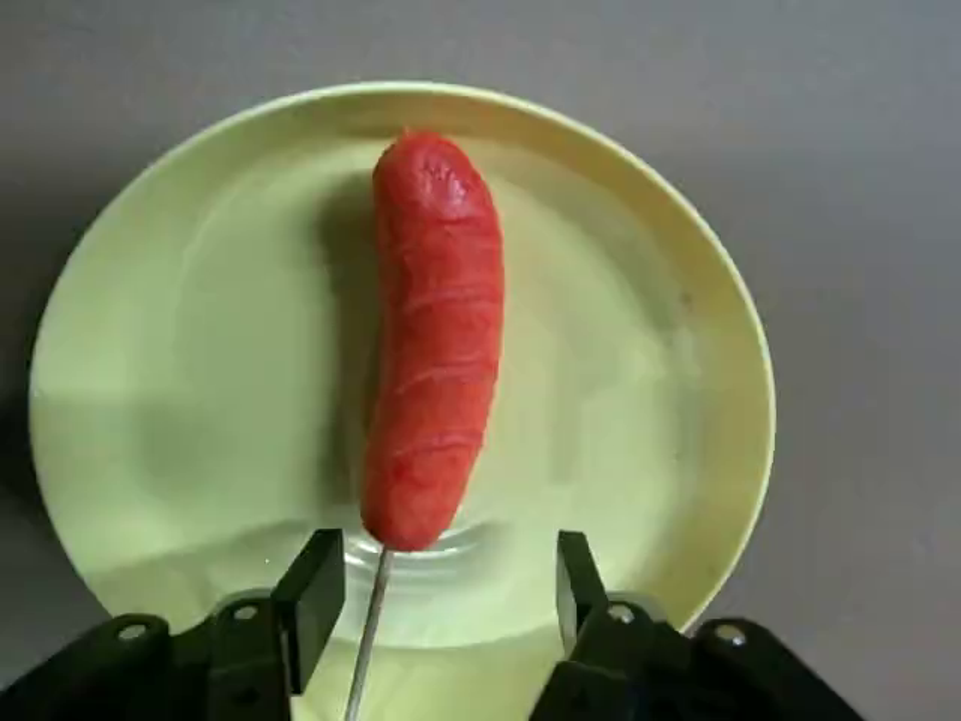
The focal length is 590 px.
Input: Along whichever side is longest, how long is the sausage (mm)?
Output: roughly 94 mm
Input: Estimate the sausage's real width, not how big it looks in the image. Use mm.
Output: roughly 27 mm
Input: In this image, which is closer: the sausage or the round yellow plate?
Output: the sausage
